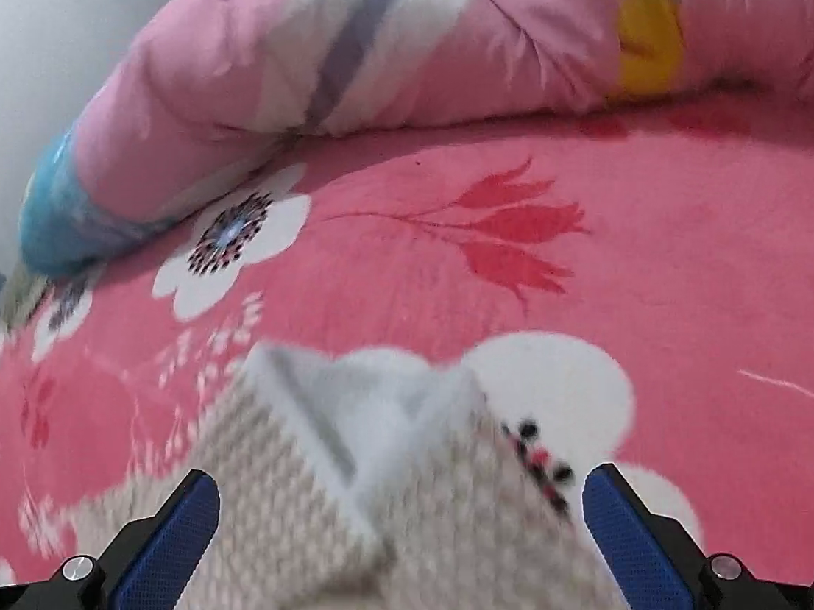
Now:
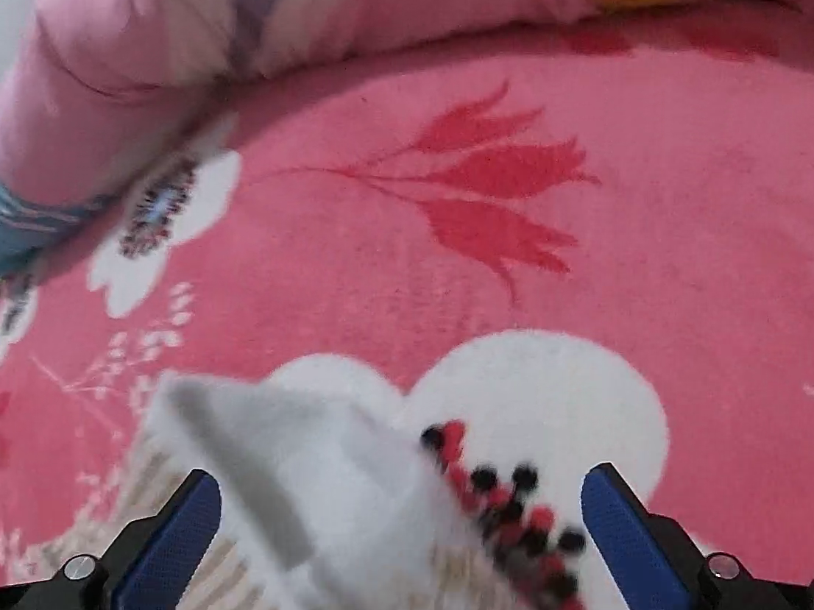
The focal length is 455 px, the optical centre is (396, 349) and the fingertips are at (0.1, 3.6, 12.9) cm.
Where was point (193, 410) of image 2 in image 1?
[280, 366]
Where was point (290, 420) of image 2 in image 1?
[351, 388]
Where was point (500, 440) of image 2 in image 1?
[510, 403]
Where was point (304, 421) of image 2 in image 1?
[363, 389]
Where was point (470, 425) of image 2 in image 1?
[489, 394]
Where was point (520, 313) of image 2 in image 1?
[529, 320]
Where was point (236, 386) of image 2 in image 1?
[315, 358]
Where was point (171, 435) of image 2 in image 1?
[262, 381]
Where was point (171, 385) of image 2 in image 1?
[266, 348]
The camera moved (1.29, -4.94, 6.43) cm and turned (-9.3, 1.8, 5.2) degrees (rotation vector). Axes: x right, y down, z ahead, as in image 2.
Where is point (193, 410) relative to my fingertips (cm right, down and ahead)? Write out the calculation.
In image 1: (280, 366)
Lens distortion: significant, but it mostly cancels in the depth
Without the rotation = (280, 366) rotated by (9.3, -1.8, -5.2) degrees = (263, 303)
Disparity in y = 303 - 410 = -107 px
Pixels from centre = 303 - 349 = -46 px
Depth = (focal length * move down - pixels from centre * move ahead) / disparity = (455 * (-4.94) - (-46) * 6.43) / (-107) = (-2247.7 - (-295.78)) / (-107) = -1951.92 / (-107) = 18.2 cm
Right of the camera ~ -8.8 cm
Down from the camera ~ 2.6 cm
From the fingertips = (right, down, depth) - fingertips = (-8.8, 2.6, 18.2) - (0.1, 3.6, 12.9) = (-8.9, -1.0, 5.3) cm
Would closing now pinch that exact spot? no
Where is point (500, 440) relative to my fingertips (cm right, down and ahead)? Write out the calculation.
In image 1: (510, 403)
Lens distortion: small
Without the rotation = (510, 403) rotated by (9.3, -1.8, -5.2) degrees = (495, 319)
Disparity in y = 319 - 440 = -121 px
Pixels from centre = 319 - 349 = -30 px
Depth = (focal length * move down - pixels from centre * move ahead) / disparity = (455 * (-4.94) - (-30) * 6.43) / (-121) = (-2247.7 - (-192.9)) / (-121) = -2054.8 / (-121) = 17.0 cm
Right of the camera ~ 4.0 cm
Down from the camera ~ 3.5 cm
From the fingertips = (right, down, depth) - fingertips = (4.0, 3.5, 17.0) - (0.1, 3.6, 12.9) = (3.9, -0.1, 4.1) cm
Would closing now pinch that exact spot? no
